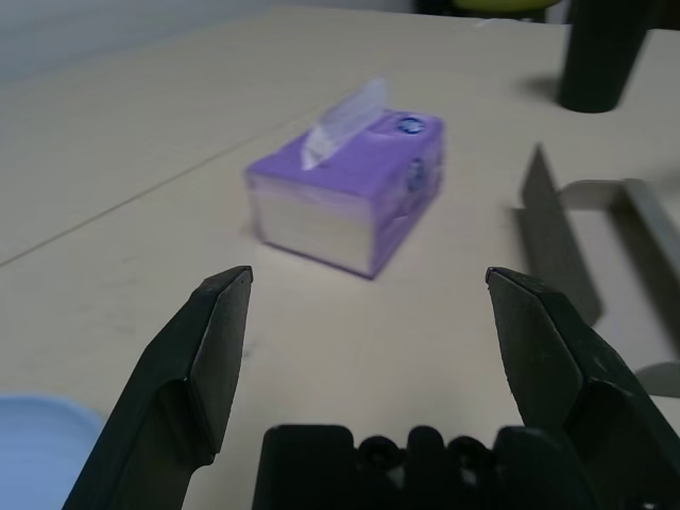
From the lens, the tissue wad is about 26 centimetres away.
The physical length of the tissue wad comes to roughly 15 centimetres.
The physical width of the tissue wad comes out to 9 centimetres.
